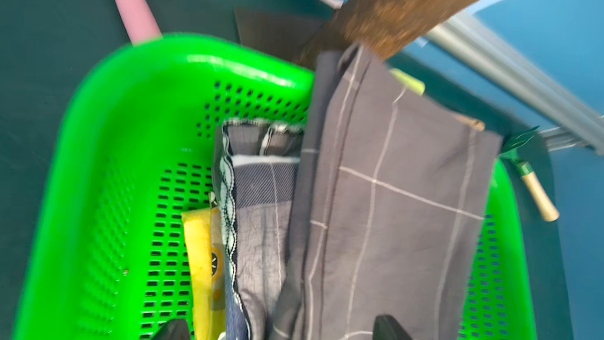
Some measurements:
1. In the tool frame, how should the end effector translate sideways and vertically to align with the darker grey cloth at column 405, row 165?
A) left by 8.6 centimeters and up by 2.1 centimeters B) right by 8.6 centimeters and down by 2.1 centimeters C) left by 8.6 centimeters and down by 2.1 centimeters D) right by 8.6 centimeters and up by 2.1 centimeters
B
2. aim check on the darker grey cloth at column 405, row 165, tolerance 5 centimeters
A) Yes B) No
B
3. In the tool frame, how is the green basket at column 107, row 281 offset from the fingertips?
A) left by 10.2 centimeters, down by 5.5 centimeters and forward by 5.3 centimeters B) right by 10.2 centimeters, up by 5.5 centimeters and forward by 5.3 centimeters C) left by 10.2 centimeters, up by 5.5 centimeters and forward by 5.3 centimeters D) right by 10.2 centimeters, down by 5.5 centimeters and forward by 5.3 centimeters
A
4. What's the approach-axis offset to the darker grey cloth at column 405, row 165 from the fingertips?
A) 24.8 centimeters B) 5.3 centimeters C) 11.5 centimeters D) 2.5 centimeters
C
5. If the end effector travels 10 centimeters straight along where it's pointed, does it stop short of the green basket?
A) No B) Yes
A
